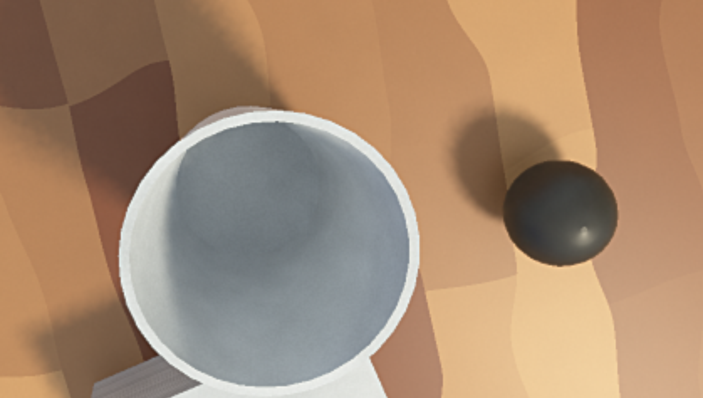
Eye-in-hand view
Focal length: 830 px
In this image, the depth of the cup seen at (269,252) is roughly 12.8 inches.
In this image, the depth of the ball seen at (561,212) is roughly 12.1 inches.
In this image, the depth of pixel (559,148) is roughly 13.5 inches.
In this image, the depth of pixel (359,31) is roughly 12.3 inches.
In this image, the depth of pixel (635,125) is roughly 13.6 inches.
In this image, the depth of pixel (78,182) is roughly 12.1 inches.
